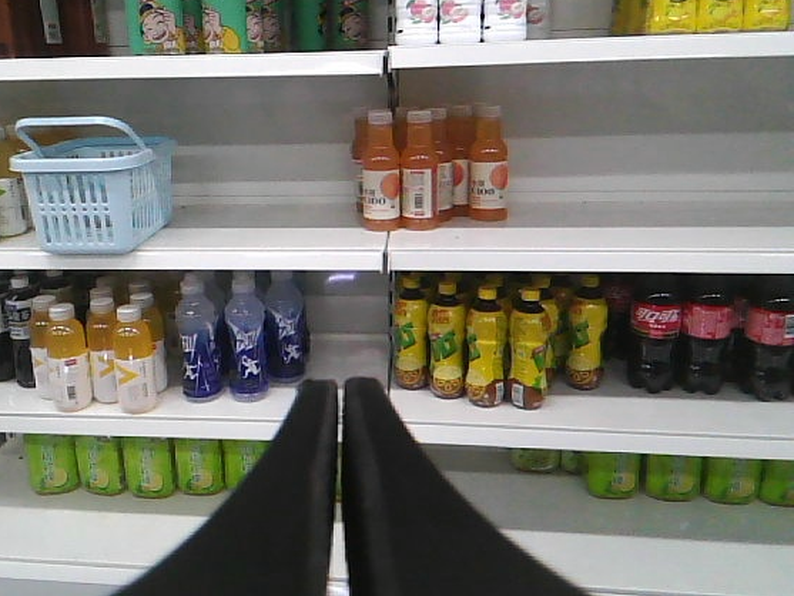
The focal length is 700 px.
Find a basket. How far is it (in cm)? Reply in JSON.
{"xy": [96, 184], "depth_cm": 105.3}
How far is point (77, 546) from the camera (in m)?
1.270
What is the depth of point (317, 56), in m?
0.997
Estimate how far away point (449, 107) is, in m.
1.252
